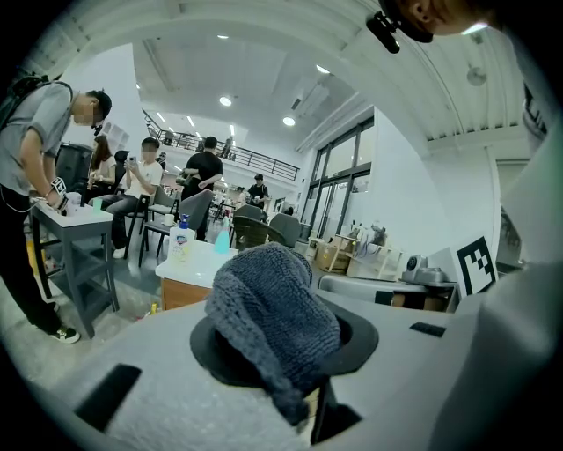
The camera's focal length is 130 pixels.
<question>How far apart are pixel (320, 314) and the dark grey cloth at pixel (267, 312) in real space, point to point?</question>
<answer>0.1ft.</answer>
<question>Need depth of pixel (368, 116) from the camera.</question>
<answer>9.7ft.</answer>
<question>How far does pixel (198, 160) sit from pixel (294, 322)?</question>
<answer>6.8ft.</answer>
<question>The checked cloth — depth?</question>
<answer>Not visible.</answer>
